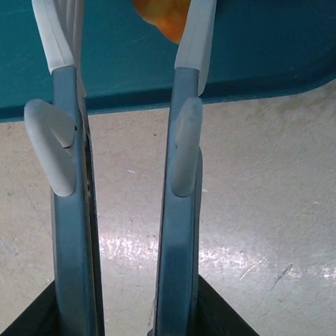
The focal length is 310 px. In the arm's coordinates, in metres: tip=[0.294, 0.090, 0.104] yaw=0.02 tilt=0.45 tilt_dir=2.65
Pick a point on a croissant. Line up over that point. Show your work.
Croissant: at (158, 17)
Going straight down, the gripper lands at: (128, 290)
Error right in the picture: about -0.013 m (as if seen from straight overhead; perspective puts the point's pixel right of the landing spot)
Error up in the picture: about 0.092 m
Picture right, in the arm's axes = (cos(yaw), sin(yaw)) = (cos(0.02), sin(0.02)) = (1.000, 0.020)
Picture up, in the arm's axes = (-sin(yaw), cos(yaw)) = (-0.020, 1.000)
Move = error right * picture right + error up * picture up = -0.013 * (1.000, 0.020) + 0.092 * (-0.020, 1.000) = (-0.015, 0.092) m
New position = tip + move = (0.294, 0.090) + (-0.015, 0.092) = (0.279, 0.182) m
Distance to move = sqrt((-0.015)^2 + 0.092^2) = 0.093 m
Lined up before moving (within 0.02 m)? 0.093 >= 0.02, so no
